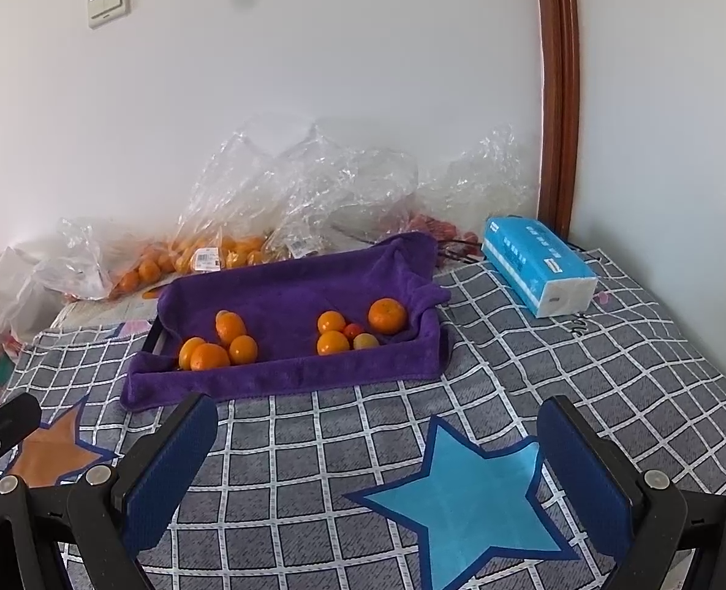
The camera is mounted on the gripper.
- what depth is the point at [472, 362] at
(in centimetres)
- 35.9 centimetres.
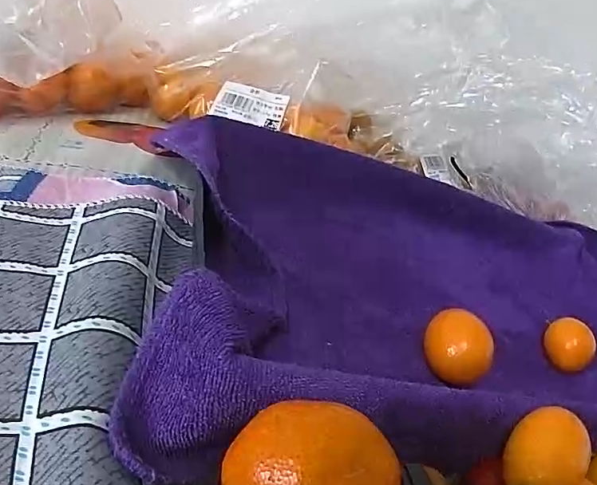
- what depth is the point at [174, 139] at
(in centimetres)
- 26.1 centimetres.
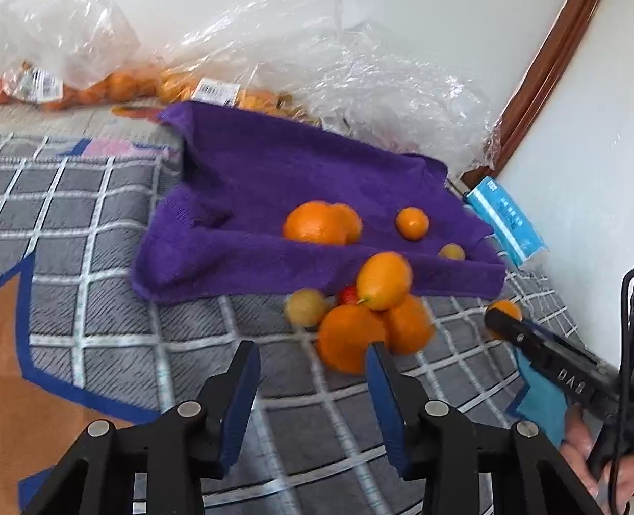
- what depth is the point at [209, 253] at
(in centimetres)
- 15.2 centimetres.
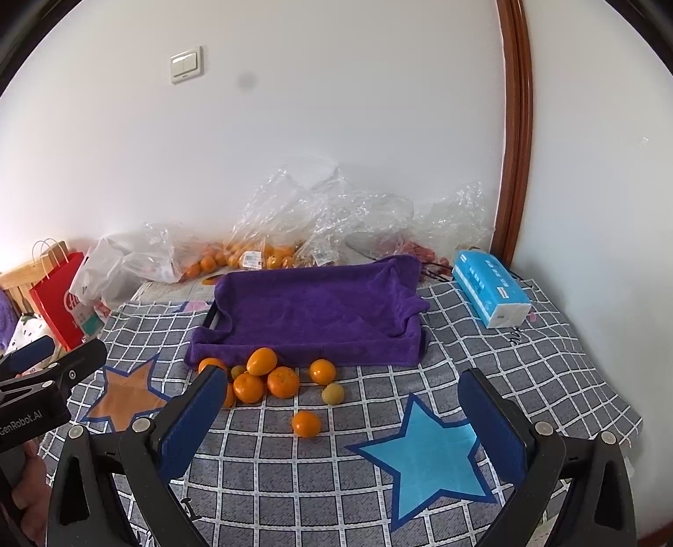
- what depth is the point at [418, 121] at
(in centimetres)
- 53.7 centimetres.
